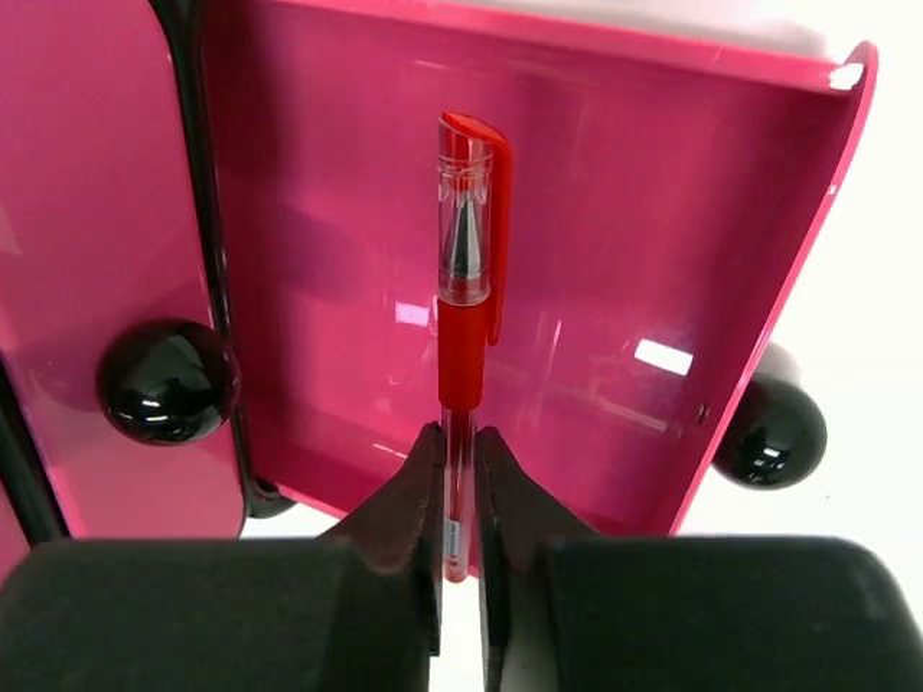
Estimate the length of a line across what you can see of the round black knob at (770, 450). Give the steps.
Real span ≈ 2.8 cm
Opposite edges: (753, 488), (800, 389)
Span in the image = √((800 − 753)² + (488 − 389)²) = 110 px
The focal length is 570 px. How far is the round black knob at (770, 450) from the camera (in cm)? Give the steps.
Distance from the camera = focal length × real span ÷ span in the image = 570 × 2.8 ÷ 110 = 14.5 cm
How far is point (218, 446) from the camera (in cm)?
17.4
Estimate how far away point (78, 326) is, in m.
0.12
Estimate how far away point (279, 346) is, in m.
0.23
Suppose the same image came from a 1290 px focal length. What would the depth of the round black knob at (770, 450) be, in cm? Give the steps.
Distance from the camera = focal length × real span ÷ span in the image = 1290 × 2.8 ÷ 110 = 32.8 cm
